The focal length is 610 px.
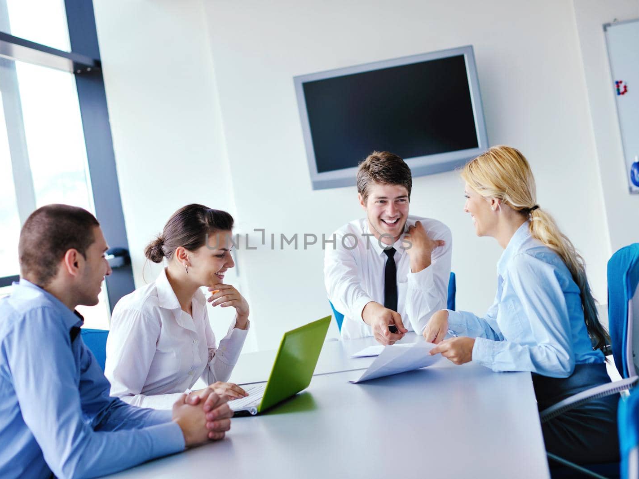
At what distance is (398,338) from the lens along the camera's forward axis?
216 centimetres

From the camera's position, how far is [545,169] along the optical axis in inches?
152

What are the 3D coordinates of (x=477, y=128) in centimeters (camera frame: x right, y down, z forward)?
(98, -69, 382)

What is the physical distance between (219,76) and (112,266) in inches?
60.8

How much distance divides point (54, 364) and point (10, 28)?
3.38 m

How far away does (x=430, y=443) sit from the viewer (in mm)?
1229

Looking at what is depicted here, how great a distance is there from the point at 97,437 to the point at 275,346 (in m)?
2.99

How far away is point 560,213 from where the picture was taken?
12.6 ft

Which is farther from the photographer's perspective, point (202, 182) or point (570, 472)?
point (202, 182)

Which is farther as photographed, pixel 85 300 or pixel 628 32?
pixel 628 32

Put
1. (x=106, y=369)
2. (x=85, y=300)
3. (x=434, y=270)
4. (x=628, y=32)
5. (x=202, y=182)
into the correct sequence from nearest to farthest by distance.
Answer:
(x=85, y=300)
(x=106, y=369)
(x=434, y=270)
(x=628, y=32)
(x=202, y=182)

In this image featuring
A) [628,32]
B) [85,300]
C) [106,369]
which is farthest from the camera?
[628,32]

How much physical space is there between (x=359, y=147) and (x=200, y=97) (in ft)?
4.04

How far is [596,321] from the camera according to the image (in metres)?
1.91

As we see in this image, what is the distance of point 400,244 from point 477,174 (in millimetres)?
811

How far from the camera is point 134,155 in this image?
442cm

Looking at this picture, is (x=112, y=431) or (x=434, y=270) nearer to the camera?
(x=112, y=431)

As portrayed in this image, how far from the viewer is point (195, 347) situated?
2074 millimetres

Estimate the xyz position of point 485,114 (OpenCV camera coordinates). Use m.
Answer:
(1.06, -0.80, 3.92)

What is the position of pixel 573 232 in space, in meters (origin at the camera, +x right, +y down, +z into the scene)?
(1.58, -0.04, 3.84)

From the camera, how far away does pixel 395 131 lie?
12.9 feet

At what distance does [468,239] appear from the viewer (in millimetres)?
3934

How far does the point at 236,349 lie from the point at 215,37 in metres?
2.65
